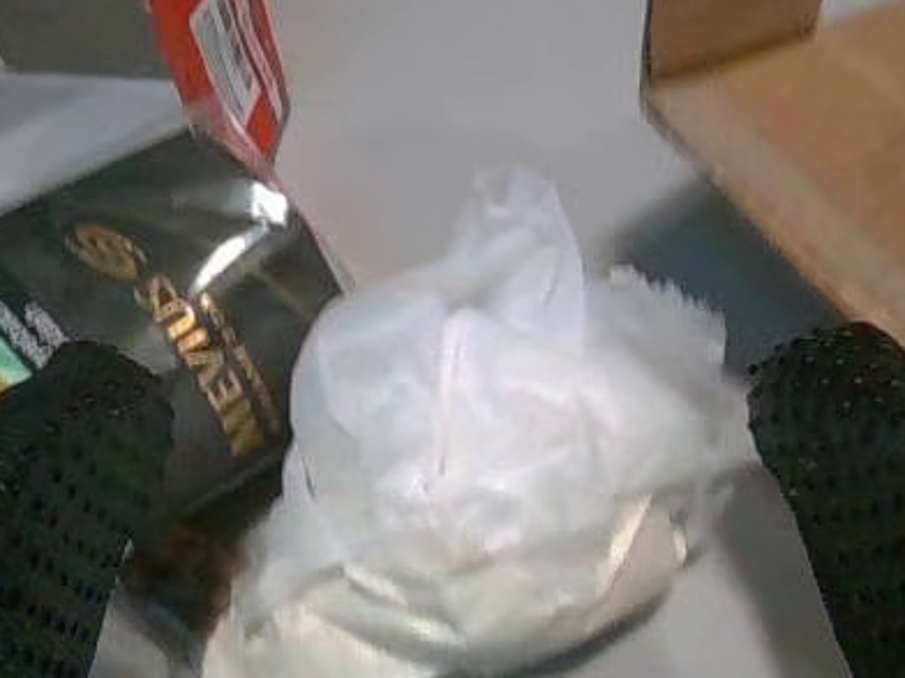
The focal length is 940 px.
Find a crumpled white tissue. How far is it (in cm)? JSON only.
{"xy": [460, 448], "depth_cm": 9.7}
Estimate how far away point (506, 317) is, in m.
0.107
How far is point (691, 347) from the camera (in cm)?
10.4
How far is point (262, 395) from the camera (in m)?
0.112
